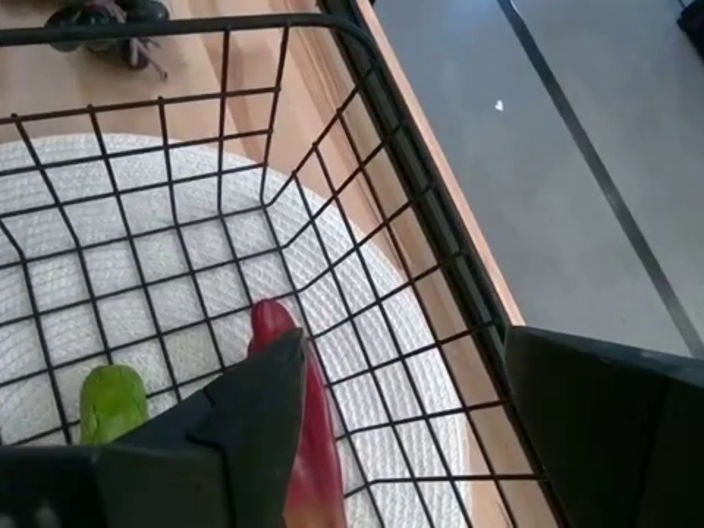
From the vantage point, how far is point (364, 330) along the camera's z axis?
29.2 centimetres

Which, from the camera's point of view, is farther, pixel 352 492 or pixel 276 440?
pixel 352 492

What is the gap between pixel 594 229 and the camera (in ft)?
4.928

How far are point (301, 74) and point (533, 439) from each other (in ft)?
1.040

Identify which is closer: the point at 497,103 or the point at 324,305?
the point at 324,305

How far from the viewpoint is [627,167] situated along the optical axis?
165.4cm

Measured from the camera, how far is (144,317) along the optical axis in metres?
0.258

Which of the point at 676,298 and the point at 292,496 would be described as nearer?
the point at 292,496

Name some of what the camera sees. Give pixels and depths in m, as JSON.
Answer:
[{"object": "red chili", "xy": [317, 453], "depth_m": 0.229}]

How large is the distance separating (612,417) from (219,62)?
0.333m

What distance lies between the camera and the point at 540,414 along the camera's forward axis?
0.292 ft

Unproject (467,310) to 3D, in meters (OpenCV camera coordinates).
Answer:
(0.076, 0.031, 0.313)

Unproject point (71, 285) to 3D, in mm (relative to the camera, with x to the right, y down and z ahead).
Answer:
(-147, 11, 252)

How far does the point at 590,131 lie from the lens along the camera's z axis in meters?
1.660

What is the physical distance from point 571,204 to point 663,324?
0.471 meters

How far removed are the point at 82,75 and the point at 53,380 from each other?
0.604 ft

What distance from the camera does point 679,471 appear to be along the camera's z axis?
56 millimetres

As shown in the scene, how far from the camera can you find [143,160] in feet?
0.942
